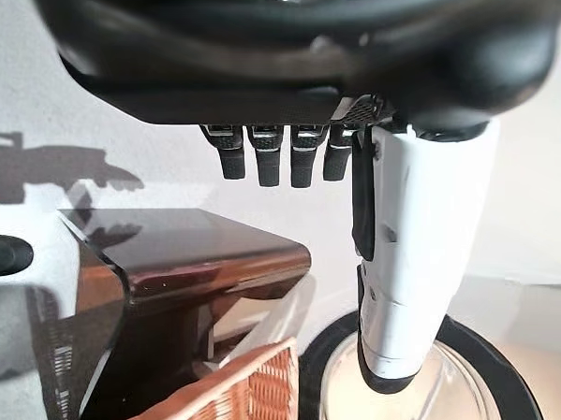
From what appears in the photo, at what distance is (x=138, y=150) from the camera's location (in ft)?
2.205

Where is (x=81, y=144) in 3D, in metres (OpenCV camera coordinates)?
(-0.388, -0.128, 0.596)

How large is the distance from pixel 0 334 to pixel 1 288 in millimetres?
74

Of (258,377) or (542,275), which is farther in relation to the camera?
(542,275)

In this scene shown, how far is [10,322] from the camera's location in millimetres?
515

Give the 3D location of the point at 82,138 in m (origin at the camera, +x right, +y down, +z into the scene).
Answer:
(-0.386, -0.139, 0.598)

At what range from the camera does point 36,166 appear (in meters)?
0.548

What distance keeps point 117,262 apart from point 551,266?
6.088 feet

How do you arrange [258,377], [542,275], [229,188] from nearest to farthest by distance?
[258,377], [229,188], [542,275]

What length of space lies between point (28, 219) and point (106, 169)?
0.158 m

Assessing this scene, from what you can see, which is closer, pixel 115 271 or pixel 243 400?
pixel 115 271

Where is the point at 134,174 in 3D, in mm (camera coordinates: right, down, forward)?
(-320, -78, 671)

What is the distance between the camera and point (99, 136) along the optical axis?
2.027ft

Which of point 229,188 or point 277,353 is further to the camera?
point 229,188

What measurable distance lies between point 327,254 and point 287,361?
0.802m

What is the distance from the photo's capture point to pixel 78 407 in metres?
0.560

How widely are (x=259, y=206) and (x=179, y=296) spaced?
61.0 centimetres

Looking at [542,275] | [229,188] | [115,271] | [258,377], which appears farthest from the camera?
[542,275]

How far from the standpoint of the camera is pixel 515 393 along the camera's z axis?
484 mm

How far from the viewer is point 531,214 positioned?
1.461 metres

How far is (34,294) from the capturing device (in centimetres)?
54.5

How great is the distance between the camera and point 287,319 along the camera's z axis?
1.010 meters

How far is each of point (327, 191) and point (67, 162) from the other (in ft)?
2.742
